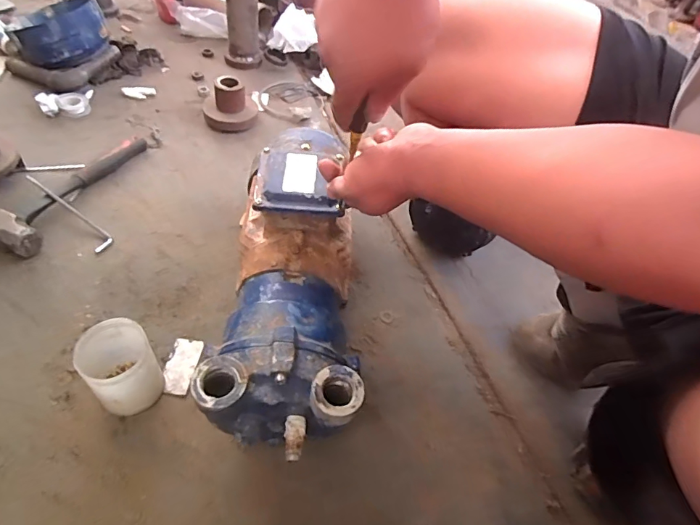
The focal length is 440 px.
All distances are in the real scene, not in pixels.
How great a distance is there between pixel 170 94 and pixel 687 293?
1087mm

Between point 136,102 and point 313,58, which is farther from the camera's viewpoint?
point 313,58

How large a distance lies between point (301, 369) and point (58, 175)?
633 mm

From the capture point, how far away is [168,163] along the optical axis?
856 mm

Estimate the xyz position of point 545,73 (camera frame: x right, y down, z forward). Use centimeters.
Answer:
(18.7, -18.1, 42.3)

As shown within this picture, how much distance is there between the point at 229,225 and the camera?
77.9 cm

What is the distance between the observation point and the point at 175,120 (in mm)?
969

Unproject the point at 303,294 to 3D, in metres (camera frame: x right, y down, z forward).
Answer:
(-0.056, 0.039, 0.527)

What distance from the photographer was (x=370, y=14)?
32.6 cm

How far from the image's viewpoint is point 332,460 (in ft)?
1.81

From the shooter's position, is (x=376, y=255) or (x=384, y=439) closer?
(x=384, y=439)

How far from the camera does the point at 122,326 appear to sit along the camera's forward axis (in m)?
0.52

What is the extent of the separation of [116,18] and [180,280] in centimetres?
99.2

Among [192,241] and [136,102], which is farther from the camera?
[136,102]

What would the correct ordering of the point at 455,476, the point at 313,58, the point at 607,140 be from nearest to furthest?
the point at 607,140 → the point at 455,476 → the point at 313,58

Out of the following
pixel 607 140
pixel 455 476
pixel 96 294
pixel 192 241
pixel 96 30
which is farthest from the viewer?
pixel 96 30

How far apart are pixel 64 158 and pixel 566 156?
33.52 inches

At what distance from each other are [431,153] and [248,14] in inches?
36.22

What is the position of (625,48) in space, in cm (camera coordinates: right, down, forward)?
(26.7, -20.7, 42.7)

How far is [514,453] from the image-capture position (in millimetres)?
583

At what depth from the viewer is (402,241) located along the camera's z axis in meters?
0.81

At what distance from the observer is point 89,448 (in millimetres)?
513

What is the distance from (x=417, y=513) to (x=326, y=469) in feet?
0.39
